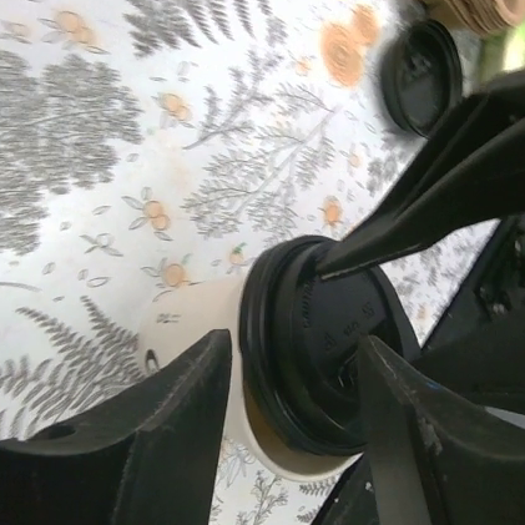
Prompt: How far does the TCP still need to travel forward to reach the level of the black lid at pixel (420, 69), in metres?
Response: I'd say 0.315 metres.

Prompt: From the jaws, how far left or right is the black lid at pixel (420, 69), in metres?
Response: 0.101 metres right, more or less.

